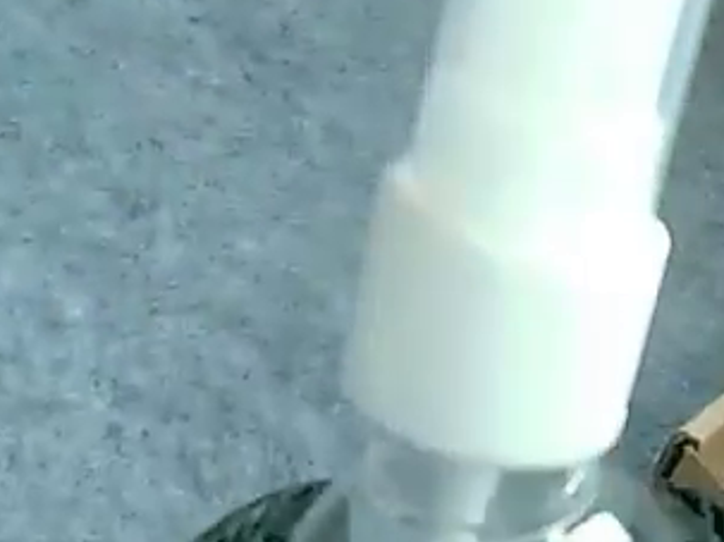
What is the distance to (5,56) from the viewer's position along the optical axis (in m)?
0.347

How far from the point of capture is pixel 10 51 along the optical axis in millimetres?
349

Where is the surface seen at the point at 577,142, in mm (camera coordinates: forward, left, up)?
(71, -14, 9)

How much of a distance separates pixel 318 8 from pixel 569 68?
1.061 ft

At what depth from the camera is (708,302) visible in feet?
1.006

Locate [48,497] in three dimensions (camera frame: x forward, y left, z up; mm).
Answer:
(248, 67, -50)

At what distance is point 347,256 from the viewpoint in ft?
1.000

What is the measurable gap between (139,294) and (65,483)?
0.057 meters

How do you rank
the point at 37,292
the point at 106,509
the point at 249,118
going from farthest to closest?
1. the point at 249,118
2. the point at 37,292
3. the point at 106,509

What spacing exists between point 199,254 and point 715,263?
0.152 metres

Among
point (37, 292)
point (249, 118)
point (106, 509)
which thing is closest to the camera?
point (106, 509)

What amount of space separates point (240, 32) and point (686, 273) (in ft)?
0.547

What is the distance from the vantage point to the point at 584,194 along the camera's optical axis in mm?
73

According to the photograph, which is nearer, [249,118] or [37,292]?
[37,292]

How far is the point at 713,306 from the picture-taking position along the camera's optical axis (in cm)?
30.5

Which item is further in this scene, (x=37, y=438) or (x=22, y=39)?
(x=22, y=39)

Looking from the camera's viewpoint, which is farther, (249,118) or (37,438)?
(249,118)

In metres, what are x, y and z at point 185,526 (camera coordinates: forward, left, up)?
(0.245, 0.038, -0.056)

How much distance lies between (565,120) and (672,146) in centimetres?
29.9

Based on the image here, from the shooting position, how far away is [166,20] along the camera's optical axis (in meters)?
0.368

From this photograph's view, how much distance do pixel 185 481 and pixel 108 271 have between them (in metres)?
0.067

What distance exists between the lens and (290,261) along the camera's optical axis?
0.301 metres

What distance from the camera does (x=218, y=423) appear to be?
0.264 meters
